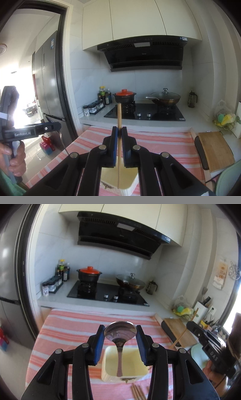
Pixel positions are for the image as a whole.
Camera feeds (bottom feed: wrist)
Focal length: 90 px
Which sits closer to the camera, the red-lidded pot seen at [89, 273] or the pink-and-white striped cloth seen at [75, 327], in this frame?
the pink-and-white striped cloth
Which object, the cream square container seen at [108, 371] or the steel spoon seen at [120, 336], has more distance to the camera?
the cream square container
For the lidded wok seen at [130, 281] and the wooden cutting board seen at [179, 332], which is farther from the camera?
the lidded wok
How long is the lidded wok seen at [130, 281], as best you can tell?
about 11.9 in
